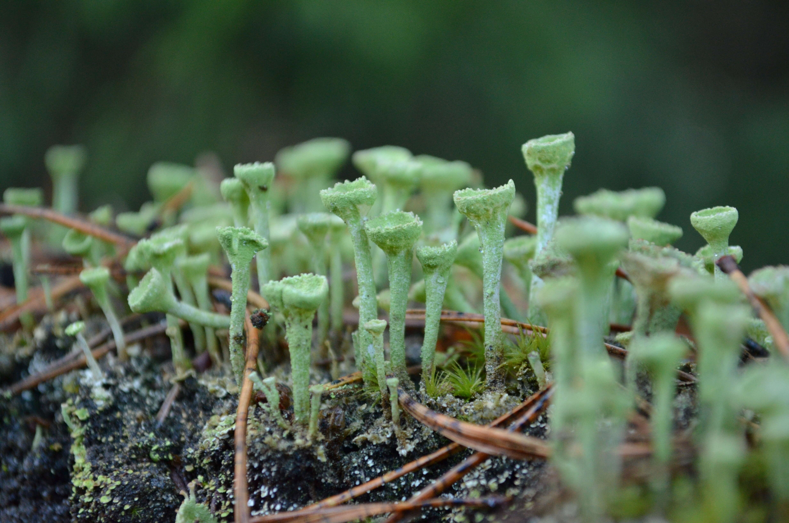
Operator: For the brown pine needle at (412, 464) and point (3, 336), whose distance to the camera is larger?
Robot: point (3, 336)
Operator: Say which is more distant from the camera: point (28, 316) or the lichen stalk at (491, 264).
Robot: point (28, 316)
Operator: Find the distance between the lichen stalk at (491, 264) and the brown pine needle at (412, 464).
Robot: 1.9 centimeters
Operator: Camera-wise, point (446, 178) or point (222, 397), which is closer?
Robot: point (222, 397)
